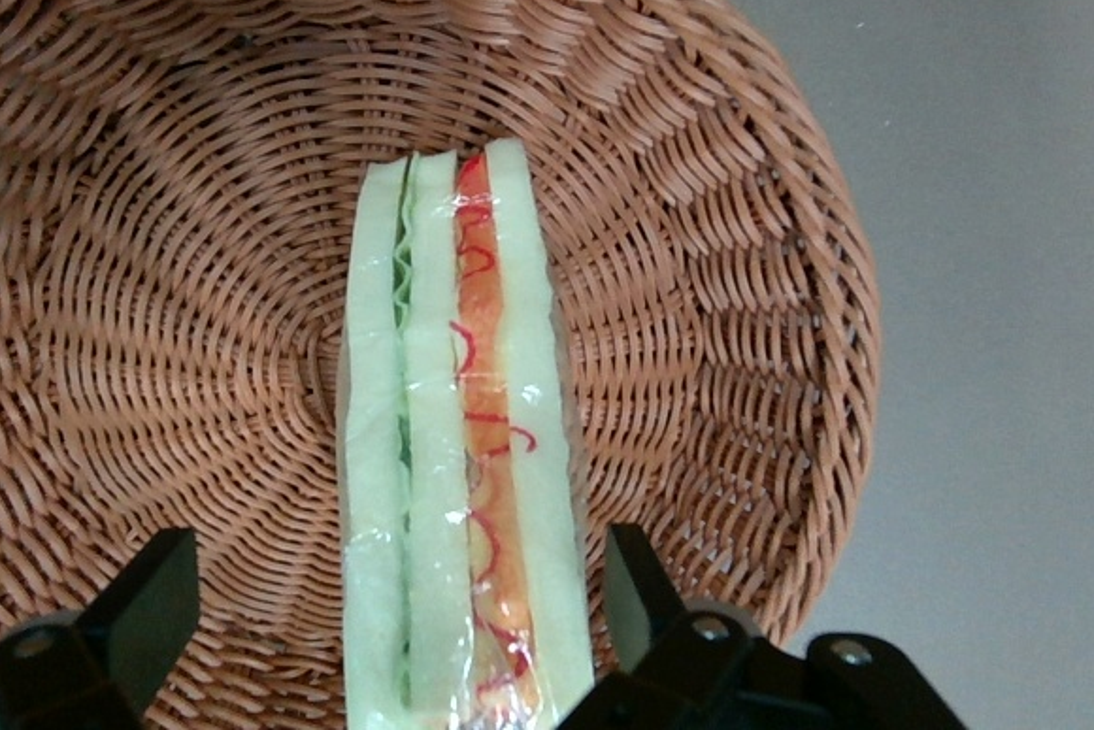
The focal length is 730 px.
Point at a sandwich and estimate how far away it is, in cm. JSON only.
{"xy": [453, 447], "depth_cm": 15.7}
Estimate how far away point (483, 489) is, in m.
0.153
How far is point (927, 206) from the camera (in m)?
0.250
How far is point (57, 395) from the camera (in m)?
0.242
